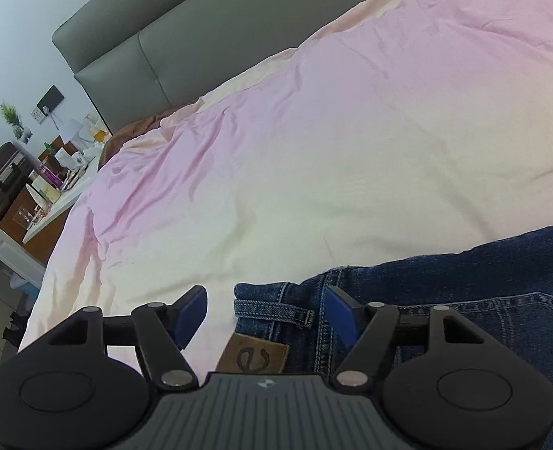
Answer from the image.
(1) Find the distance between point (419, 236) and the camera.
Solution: Approximately 8.7 in
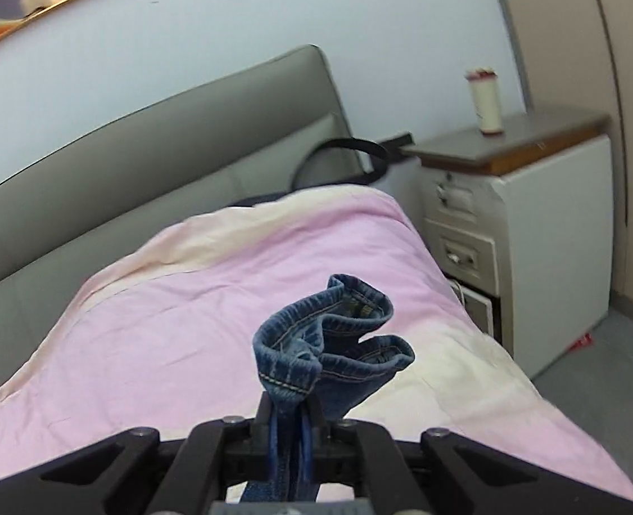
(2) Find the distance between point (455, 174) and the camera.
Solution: Approximately 42.9 in
